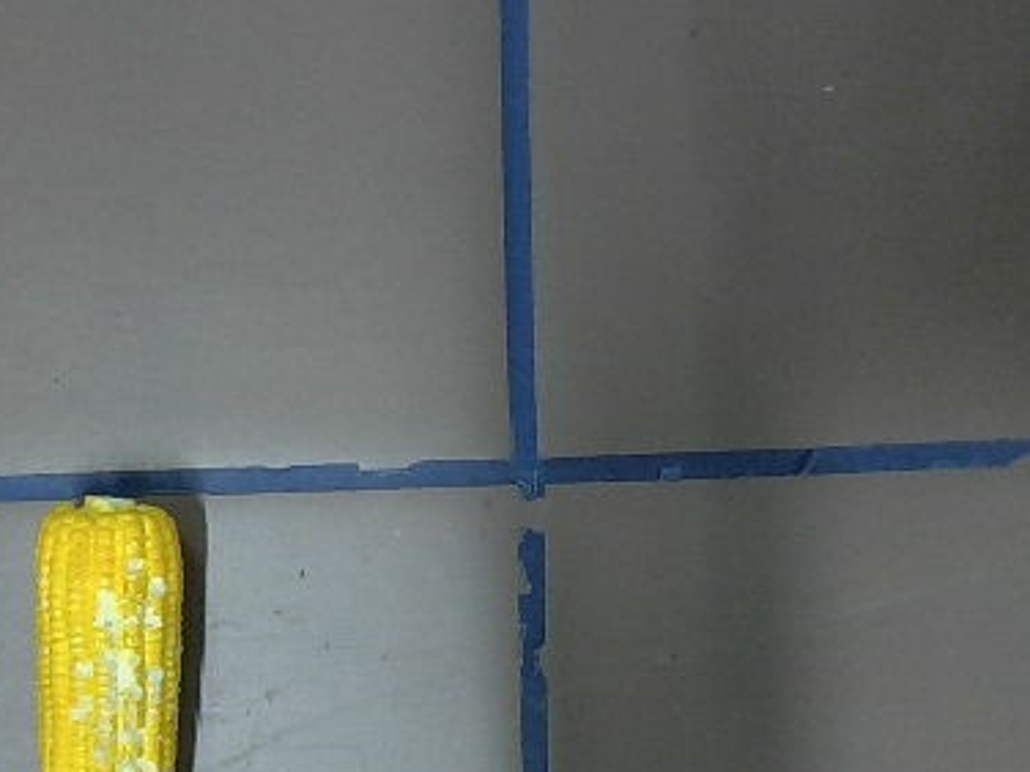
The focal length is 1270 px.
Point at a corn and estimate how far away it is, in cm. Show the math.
Location: (110, 551)
Opposite edges: (39, 740), (173, 740)
Apparent size = 173 - 39 = 134 px
True size ≈ 4.7 cm
Distance from the camera = focal length * true size / apparent size = 1270 * 4.7 / 134 = 44.5 cm
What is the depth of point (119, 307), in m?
0.47
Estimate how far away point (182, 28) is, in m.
0.45
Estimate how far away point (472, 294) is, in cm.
46.3
